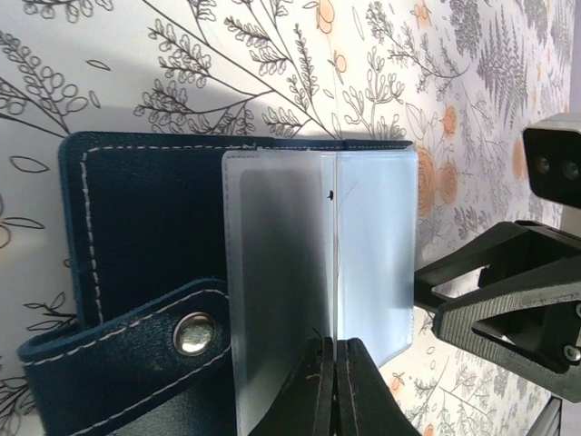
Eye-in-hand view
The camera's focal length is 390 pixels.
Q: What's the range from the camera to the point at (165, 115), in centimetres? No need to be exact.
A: Roughly 11 centimetres.
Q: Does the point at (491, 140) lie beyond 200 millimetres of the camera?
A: Yes.
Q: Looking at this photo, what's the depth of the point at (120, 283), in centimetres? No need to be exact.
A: Roughly 10 centimetres.
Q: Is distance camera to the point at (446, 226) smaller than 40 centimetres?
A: Yes.
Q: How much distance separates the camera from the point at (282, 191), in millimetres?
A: Roughly 120 millimetres.
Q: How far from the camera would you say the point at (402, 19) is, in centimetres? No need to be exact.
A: Roughly 19 centimetres.
